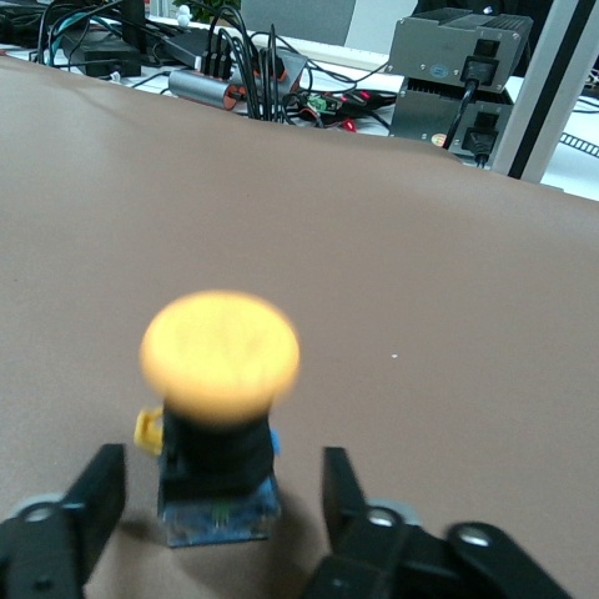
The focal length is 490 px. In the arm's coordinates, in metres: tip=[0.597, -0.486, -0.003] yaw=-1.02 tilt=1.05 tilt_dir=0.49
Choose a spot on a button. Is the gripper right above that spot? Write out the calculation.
Button: at (221, 376)
Spot straight below the gripper: (223, 487)
Offset right in the image ≈ -0.003 m
Offset up in the image ≈ -0.019 m, ignoring height (the point only appears above the landing spot because of the viewpoint)
Image right, in the arm's axes = (cos(yaw), sin(yaw)) = (cos(-1.02), sin(-1.02)) = (0.523, -0.852)
Image up, in the arm's axes = (-sin(yaw), cos(yaw)) = (0.852, 0.523)
Move = offset right × image right + offset up × image up = -0.003 × (0.523, -0.852) + (-0.019) × (0.852, 0.523) = (-0.018, -0.007) m
Goal = tip + move = (0.597, -0.486) + (-0.018, -0.007) = (0.579, -0.493) m
Distance to move = √((-0.018)² + (-0.007)²) = 0.019 m
Lined up (within 0.02 m)? 0.019 < 0.02, so yes
